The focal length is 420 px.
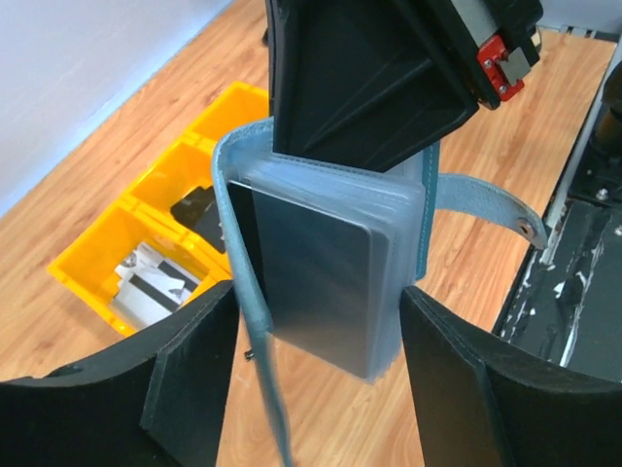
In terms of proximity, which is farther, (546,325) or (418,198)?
(546,325)

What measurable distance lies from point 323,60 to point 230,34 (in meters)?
0.79

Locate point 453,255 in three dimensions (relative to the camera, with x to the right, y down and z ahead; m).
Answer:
(0.172, 0.026, 0.503)

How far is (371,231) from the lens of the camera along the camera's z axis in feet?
0.39

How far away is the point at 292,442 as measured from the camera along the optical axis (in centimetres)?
42.5

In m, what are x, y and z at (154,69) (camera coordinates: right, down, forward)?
(-0.300, -0.314, 0.810)

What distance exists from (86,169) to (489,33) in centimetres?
71.4

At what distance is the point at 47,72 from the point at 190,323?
0.73 meters

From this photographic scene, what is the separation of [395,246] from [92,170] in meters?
0.69

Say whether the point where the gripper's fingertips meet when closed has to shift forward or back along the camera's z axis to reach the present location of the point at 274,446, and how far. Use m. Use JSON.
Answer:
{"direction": "forward", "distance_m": 0.276}

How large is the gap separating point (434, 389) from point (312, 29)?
102mm

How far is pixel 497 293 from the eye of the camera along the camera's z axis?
470 mm

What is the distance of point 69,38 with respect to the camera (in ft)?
2.20

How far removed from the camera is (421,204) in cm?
12.5

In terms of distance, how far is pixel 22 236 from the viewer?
634 millimetres

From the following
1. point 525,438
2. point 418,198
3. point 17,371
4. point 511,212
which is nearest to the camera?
point 525,438

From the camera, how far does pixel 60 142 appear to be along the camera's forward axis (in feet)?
2.34

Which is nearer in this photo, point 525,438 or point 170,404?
point 525,438

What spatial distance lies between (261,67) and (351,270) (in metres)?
0.70

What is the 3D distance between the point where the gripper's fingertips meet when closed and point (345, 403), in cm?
32.9

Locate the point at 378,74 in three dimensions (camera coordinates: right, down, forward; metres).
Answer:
(0.021, -0.048, 0.127)

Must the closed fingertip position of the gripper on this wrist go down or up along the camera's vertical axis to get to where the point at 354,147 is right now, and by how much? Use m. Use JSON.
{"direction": "up", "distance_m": 0.048}

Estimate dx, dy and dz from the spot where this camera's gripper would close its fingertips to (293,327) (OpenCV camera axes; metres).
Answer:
(-0.009, 0.015, 0.008)

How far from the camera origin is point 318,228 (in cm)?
12.7

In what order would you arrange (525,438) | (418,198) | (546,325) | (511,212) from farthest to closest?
(546,325) > (511,212) > (418,198) > (525,438)

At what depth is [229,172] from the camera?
0.14 m

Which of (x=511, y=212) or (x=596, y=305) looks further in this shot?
(x=596, y=305)
